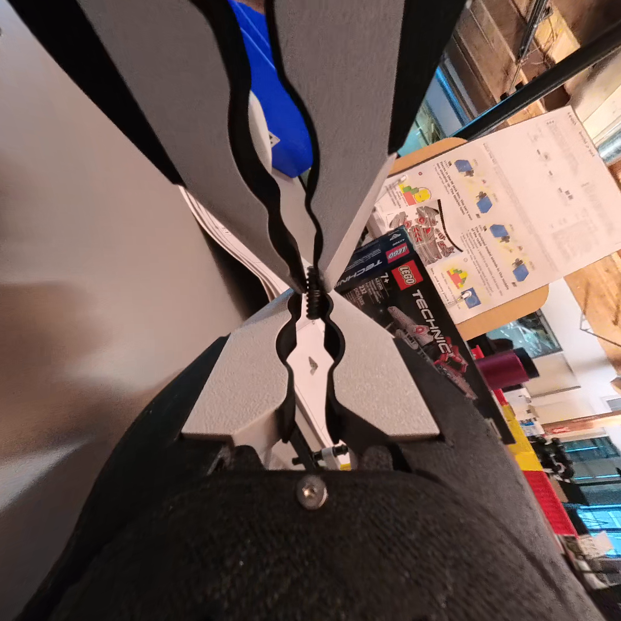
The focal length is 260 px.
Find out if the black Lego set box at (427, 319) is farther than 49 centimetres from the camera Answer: No
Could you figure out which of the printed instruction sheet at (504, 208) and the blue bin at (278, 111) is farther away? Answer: The printed instruction sheet
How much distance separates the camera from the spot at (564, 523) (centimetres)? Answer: 151 centimetres
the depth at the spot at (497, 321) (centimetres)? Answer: 44 centimetres
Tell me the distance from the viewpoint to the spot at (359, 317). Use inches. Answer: 4 inches
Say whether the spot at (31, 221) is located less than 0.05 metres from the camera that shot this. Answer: No
